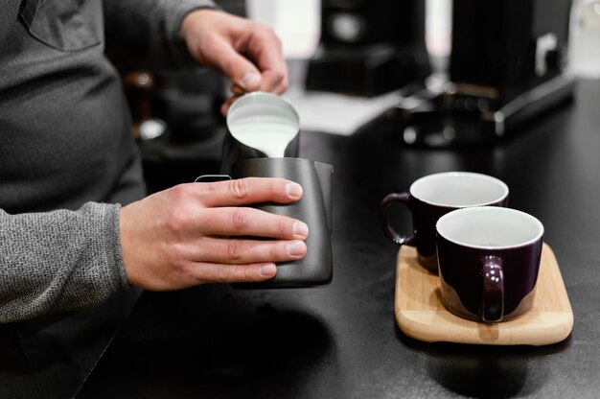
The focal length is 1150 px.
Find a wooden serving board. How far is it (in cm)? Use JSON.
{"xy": [460, 330], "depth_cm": 92.5}
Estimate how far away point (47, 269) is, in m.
0.943
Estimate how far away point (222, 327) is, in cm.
98.3
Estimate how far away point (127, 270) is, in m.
0.954
